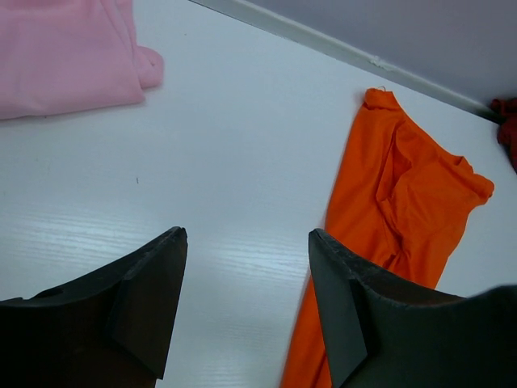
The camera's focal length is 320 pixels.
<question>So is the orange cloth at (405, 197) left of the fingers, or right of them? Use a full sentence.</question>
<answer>To grasp the orange cloth at (405, 197), the jaws have to slide right.</answer>
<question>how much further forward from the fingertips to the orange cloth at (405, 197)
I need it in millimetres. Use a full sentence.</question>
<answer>Looking down the gripper's axis, the fingertips are behind the orange cloth at (405, 197) by 203 millimetres.</answer>
